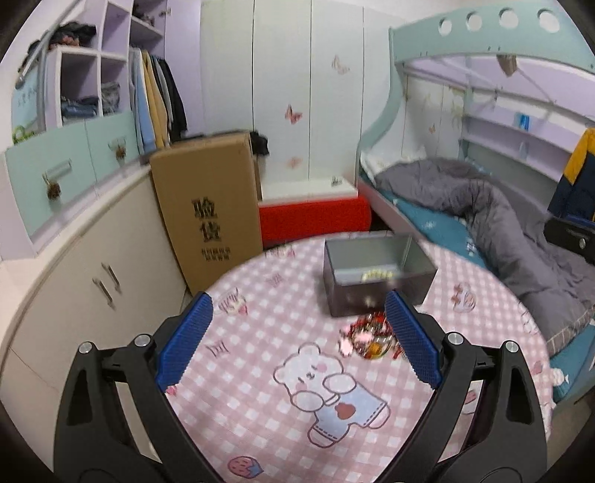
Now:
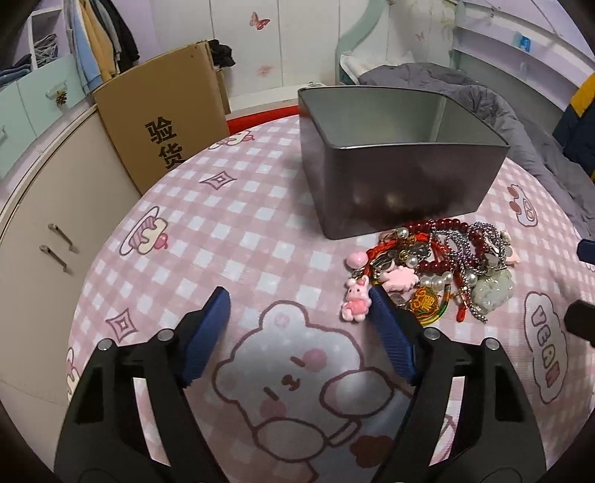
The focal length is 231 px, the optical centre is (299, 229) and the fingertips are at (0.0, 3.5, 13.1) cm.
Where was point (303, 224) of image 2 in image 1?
[321, 309]
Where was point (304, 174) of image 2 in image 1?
[323, 282]
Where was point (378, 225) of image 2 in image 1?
[359, 312]
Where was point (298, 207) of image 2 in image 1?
[319, 300]
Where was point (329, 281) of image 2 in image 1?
[331, 336]
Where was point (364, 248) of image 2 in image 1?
[349, 324]
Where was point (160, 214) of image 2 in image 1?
[239, 293]
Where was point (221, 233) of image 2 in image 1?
[278, 310]
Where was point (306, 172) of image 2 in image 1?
[325, 281]
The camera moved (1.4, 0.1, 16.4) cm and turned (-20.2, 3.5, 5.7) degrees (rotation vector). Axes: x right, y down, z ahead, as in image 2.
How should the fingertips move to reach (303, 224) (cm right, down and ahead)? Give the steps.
Match in image 1: (321, 309)
Lens distortion: small
Corrected for the turn = (321, 309) rotated by (20.2, -3.5, -5.7) degrees = (309, 223)
Disparity in x = 309 - 303 = 6 px, too small to triangulate
Depth by eye ≈ 15.5 cm
Right of the camera = (x - centre x) * depth / focal length = (303 - 299) * 15.5 / 231 = 0.3 cm
Down from the camera = (y - centre y) * depth / focal length = (224 - 229) * 15.5 / 231 = -0.3 cm
From the fingertips = (right, down, depth) - fingertips = (0.3, -0.3, 15.5) - (0.0, 3.5, 13.1) = (0.3, -3.8, 2.4) cm
Would closing now pinch that exact spot? no
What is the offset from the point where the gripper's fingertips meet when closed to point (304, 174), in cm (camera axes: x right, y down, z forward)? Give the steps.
Match in image 1: (323, 282)
Lens distortion: too large to triangulate
Depth by eye ≈ 18.8 cm
Right of the camera = (x - centre x) * depth / focal length = (304 - 299) * 18.8 / 231 = 0.4 cm
Down from the camera = (y - centre y) * depth / focal length = (174 - 229) * 18.8 / 231 = -4.5 cm
From the fingertips = (right, down, depth) - fingertips = (0.4, -4.5, 18.8) - (0.0, 3.5, 13.1) = (0.4, -8.0, 5.7) cm
Would closing now pinch that exact spot? no
